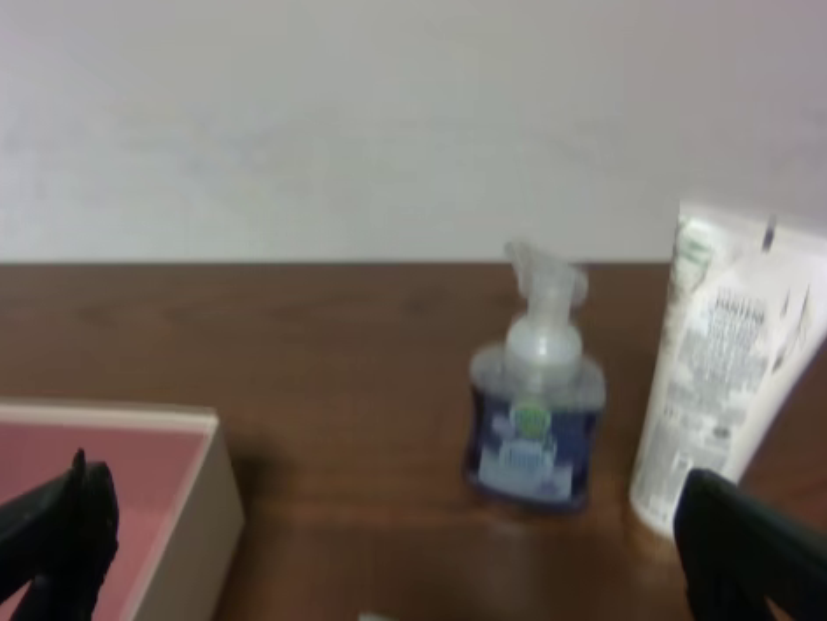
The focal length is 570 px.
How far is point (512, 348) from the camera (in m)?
0.32
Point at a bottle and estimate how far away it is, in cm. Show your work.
Position in the image: (537, 383)
Edge pixels: (472, 365), (605, 389)
Size in the image = √((605 − 472)² + (389 − 365)²) = 135 px
Real size ≈ 7.6 cm
Depth = focal length × real size / size in the image = 570 × 7.6 / 135 = 32.1 cm
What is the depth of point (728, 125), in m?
0.55
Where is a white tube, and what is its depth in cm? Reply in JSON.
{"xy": [763, 290], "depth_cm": 24.6}
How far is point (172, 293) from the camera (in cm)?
59.5
